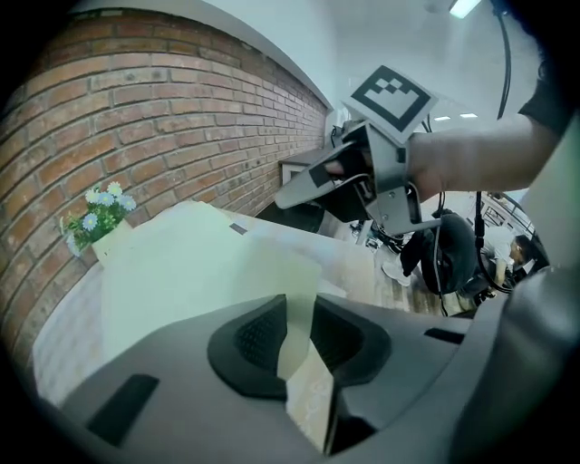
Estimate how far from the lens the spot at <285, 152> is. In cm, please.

103.4 cm

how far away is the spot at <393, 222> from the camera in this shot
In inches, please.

4.6 in

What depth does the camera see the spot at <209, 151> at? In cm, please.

45.9 cm

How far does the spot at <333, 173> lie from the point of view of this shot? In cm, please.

12.3 cm

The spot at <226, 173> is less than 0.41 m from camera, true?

nope

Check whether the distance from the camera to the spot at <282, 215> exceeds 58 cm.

yep

